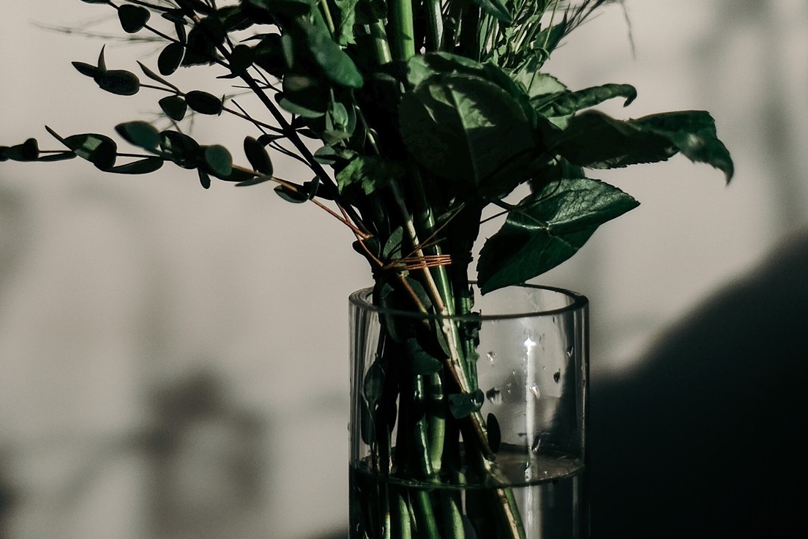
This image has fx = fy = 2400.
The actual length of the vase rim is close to 0.076 meters.
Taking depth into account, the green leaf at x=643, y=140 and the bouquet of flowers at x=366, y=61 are 0.092 meters apart.
